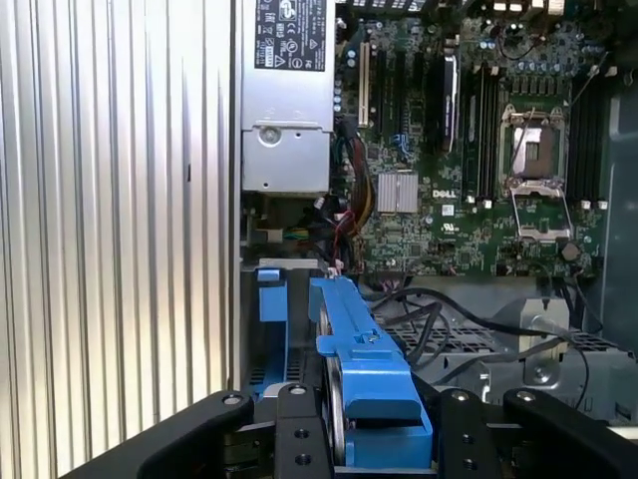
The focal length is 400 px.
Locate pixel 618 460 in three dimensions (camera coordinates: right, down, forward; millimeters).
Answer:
(62, 45, 81)

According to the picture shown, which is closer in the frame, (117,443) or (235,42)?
(235,42)

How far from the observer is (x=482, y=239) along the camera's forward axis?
0.46m

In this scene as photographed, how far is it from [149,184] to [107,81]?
12.0 cm

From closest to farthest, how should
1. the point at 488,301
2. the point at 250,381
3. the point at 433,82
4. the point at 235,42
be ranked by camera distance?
the point at 235,42
the point at 250,381
the point at 433,82
the point at 488,301

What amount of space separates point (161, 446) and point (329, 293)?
105 mm

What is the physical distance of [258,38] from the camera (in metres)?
0.28

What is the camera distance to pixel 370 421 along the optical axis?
10.1 cm

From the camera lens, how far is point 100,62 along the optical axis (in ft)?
1.40

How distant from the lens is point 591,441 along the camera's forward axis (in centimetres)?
8.9

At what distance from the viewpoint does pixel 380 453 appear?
3.88 inches

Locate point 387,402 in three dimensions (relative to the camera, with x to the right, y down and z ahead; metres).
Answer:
(0.017, 0.040, 0.099)

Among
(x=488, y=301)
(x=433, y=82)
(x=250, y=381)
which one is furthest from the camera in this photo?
(x=488, y=301)

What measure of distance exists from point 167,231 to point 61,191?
124 millimetres

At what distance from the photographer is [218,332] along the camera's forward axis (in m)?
0.44

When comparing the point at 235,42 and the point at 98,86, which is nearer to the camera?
the point at 235,42

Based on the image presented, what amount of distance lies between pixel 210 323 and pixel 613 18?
1.877ft

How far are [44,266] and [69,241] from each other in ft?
0.13

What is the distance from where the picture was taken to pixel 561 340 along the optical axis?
35.7 cm

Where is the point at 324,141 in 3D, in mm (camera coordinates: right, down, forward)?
(4, -77, 292)

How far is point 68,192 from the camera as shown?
43.1 centimetres

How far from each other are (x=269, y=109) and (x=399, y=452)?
0.25 m

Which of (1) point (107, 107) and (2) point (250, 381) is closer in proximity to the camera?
(2) point (250, 381)
